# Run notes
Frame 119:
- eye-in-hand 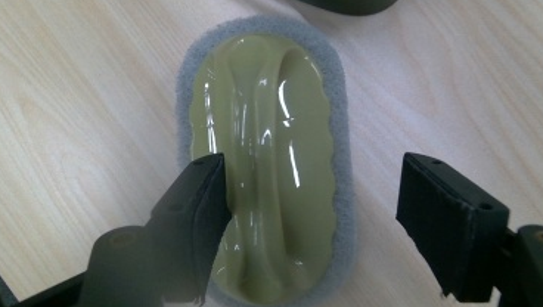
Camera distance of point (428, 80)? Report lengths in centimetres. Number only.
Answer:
15.9
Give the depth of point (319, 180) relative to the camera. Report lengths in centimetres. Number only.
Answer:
13.3
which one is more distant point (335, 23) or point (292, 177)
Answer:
point (335, 23)
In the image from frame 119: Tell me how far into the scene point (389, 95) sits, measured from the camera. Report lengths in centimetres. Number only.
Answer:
16.1
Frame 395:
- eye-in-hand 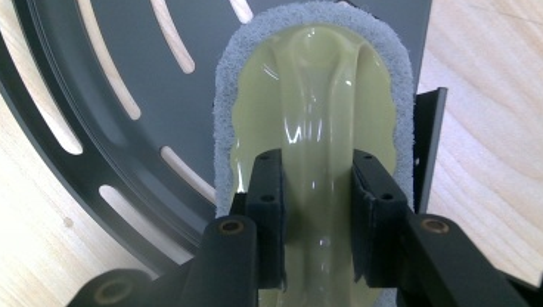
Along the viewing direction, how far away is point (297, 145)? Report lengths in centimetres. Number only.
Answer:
8.9
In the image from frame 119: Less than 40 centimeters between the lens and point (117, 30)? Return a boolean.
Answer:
True
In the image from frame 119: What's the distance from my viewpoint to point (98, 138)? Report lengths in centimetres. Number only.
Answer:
17.6
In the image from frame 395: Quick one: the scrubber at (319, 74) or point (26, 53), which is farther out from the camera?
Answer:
point (26, 53)
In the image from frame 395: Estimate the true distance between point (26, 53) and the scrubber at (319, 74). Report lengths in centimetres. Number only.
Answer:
18.5
